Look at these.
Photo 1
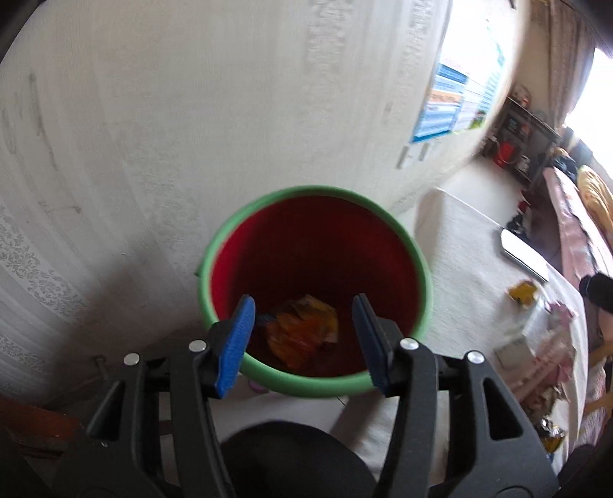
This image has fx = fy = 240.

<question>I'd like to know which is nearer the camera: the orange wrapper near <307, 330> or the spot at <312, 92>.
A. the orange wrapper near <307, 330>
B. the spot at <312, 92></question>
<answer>B</answer>
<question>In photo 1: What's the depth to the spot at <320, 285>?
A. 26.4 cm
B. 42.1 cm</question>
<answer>B</answer>
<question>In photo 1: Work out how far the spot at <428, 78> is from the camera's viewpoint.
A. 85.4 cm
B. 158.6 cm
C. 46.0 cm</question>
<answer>C</answer>
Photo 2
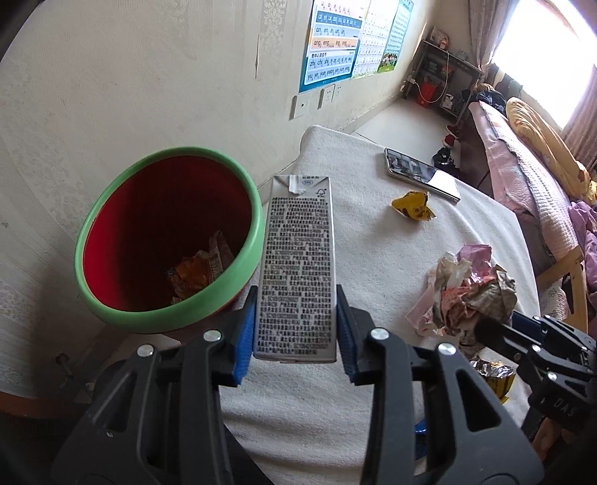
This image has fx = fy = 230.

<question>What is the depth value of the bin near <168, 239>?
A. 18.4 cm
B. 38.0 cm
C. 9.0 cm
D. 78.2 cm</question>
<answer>B</answer>
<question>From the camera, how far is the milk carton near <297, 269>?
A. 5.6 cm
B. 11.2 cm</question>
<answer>B</answer>
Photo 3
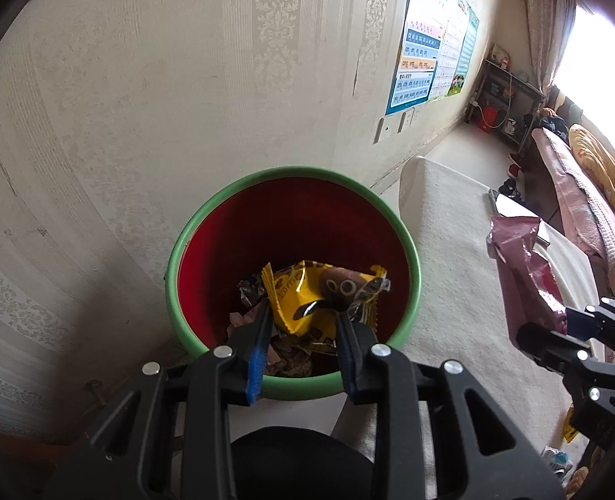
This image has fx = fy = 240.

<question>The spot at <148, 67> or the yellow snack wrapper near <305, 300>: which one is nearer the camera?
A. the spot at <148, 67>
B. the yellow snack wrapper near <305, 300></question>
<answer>B</answer>
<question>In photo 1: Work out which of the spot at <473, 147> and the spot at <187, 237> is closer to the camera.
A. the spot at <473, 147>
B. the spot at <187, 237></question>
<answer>B</answer>
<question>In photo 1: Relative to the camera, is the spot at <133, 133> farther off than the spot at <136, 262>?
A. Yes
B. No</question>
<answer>B</answer>
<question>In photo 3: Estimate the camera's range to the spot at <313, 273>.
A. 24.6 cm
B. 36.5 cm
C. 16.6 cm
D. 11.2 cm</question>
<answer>D</answer>
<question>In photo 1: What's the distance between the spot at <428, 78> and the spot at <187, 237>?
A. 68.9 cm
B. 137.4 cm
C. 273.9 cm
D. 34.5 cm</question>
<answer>A</answer>
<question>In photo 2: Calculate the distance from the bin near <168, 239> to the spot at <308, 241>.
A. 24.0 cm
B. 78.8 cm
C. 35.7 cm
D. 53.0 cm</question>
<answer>C</answer>
